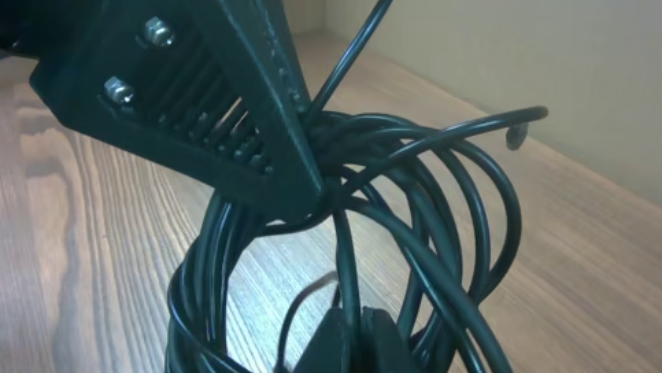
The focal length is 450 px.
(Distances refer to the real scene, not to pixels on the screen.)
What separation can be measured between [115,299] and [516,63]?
0.62 meters

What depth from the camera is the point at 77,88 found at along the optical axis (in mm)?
127

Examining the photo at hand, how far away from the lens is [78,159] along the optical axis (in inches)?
24.74

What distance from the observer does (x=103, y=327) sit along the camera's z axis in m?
0.42

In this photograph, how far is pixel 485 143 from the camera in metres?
0.67

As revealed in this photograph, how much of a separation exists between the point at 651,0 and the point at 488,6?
237mm

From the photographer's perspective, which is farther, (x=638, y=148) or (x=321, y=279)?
(x=638, y=148)

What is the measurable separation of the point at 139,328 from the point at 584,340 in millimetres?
404

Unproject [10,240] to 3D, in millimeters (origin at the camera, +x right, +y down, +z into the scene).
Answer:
(-345, 58, 503)

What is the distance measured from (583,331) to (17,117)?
32.76 inches

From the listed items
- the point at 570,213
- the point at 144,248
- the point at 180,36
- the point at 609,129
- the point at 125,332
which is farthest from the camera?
the point at 609,129

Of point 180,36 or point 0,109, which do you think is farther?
point 0,109

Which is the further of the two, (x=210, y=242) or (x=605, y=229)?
(x=605, y=229)

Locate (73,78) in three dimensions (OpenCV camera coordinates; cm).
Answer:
(-7.1, -3.0, 12.6)

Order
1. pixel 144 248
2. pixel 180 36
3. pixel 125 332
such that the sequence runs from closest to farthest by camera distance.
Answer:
pixel 180 36 → pixel 125 332 → pixel 144 248

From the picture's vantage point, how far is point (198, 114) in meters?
0.13

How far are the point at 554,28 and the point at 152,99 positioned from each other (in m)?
0.63

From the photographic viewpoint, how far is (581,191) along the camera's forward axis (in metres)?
0.57

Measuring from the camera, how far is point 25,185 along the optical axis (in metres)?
0.58

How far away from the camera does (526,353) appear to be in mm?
386

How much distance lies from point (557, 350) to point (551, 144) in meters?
0.38

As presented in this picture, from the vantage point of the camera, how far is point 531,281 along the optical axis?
451 millimetres

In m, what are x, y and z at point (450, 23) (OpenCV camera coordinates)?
(0.210, -0.284, 0.753)
